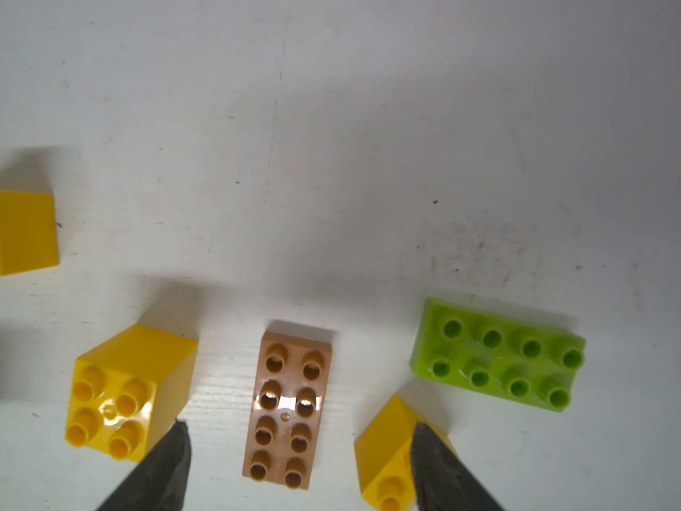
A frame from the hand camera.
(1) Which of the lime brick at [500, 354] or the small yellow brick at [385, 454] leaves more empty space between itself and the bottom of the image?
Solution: the lime brick
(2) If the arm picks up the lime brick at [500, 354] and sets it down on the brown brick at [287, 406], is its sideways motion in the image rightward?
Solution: no
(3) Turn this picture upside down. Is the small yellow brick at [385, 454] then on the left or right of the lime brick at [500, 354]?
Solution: right
